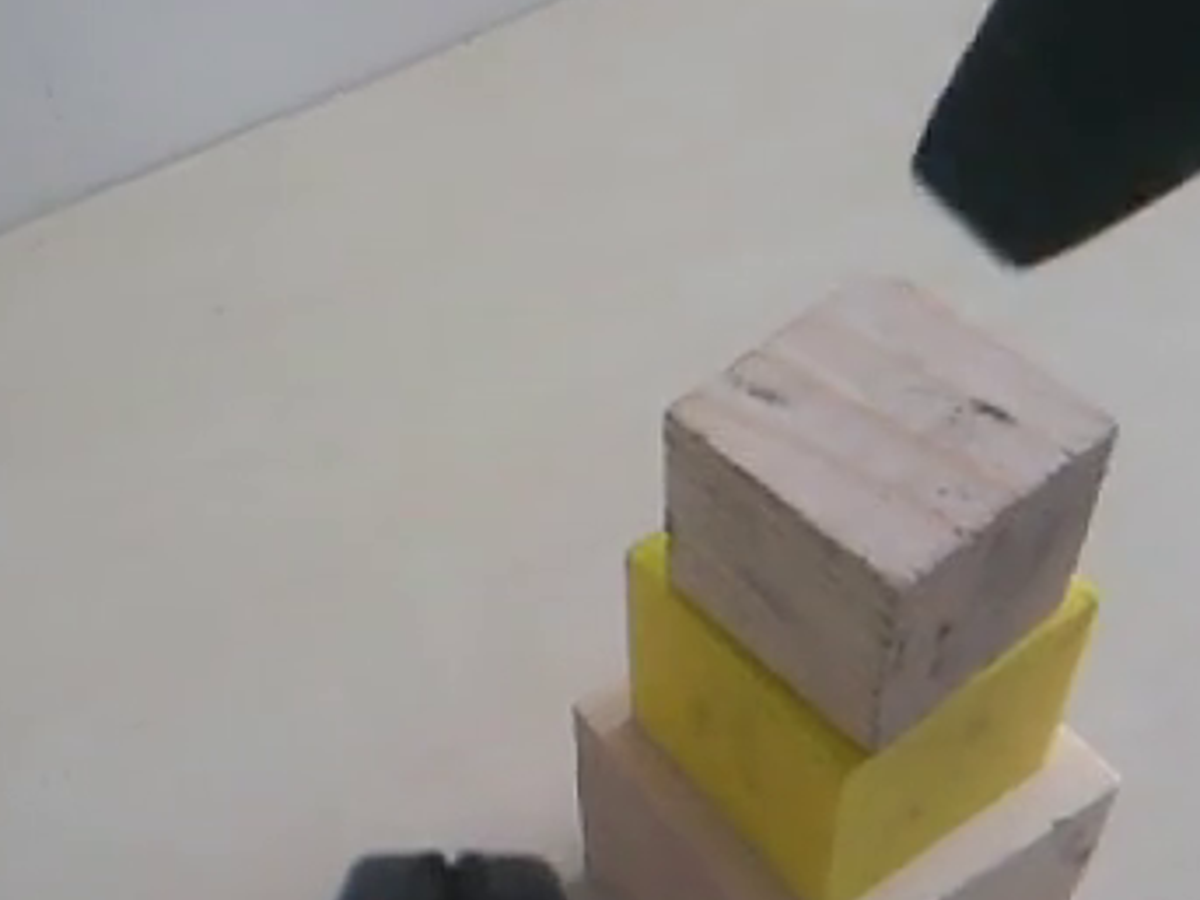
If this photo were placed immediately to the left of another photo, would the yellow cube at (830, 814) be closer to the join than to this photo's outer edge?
Yes
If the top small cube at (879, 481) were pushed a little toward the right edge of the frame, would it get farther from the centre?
Yes
